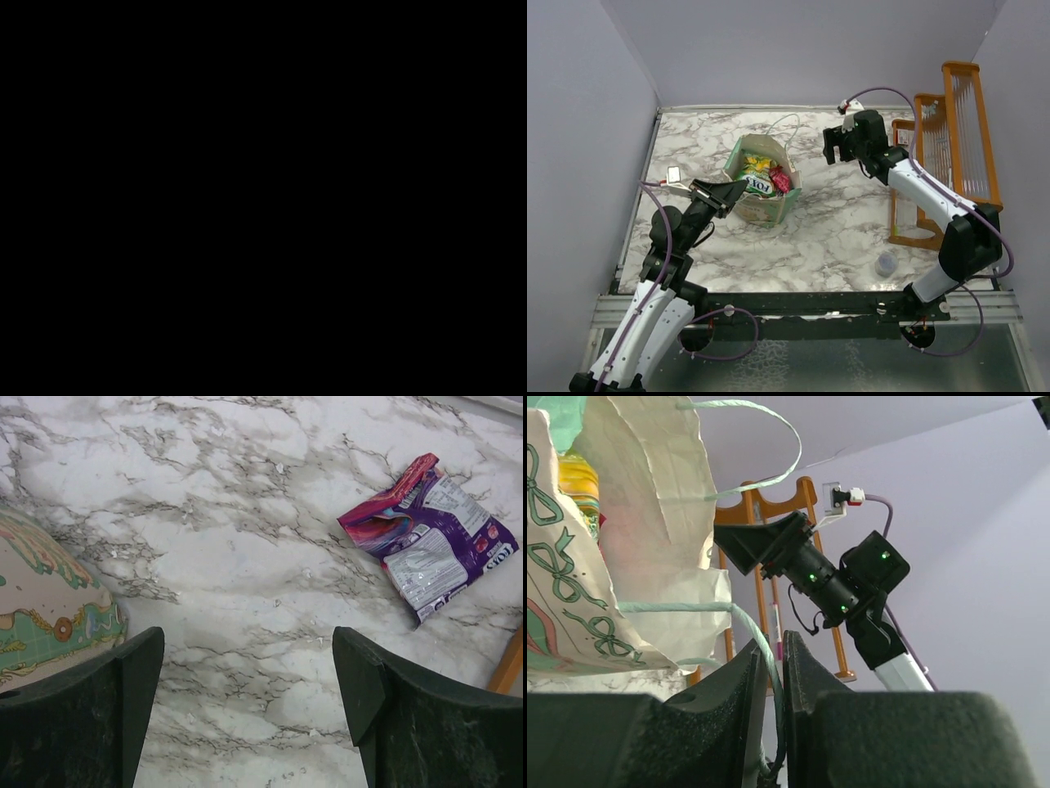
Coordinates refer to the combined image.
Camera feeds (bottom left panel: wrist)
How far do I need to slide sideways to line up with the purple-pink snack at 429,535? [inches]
Something like 6 in right.
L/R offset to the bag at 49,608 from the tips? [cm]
Looks like 14 cm left.
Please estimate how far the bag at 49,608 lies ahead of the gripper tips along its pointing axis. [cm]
The bag at 49,608 is 6 cm ahead.
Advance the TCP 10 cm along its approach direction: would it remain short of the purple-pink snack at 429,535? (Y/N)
Y
